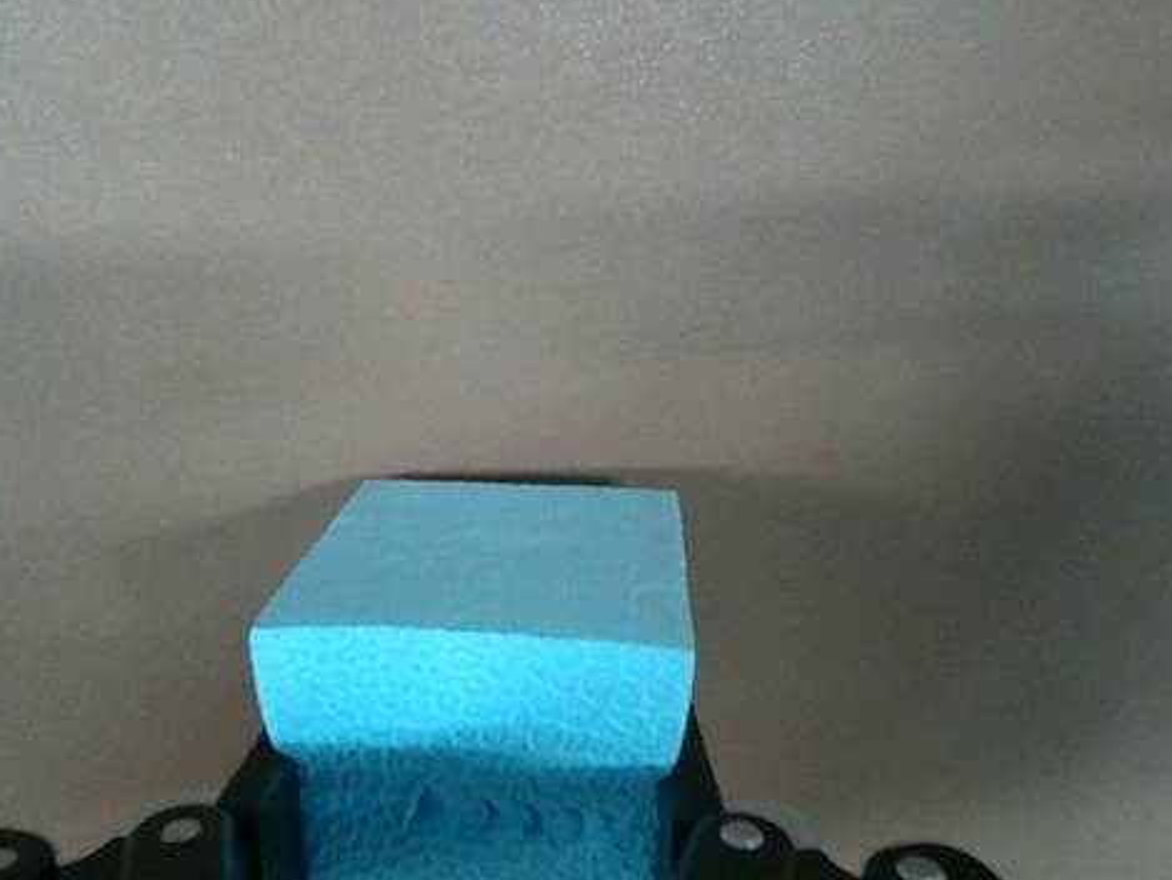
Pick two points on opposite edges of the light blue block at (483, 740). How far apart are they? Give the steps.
Actual size ≈ 5.6 cm
Endpoints: (270, 735), (678, 746)
Apparent size = √((678 − 270)² + (746 − 735)²) = 408 px
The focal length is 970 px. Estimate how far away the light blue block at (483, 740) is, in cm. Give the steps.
Depth = focal length × actual size ÷ apparent size = 970 × 5.6 ÷ 408 = 13.3 cm
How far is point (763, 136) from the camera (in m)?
0.188
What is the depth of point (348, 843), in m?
0.137
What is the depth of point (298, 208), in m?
0.178
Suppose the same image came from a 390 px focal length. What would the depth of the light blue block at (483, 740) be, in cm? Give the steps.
Depth = focal length × actual size ÷ apparent size = 390 × 5.6 ÷ 408 = 5.4 cm
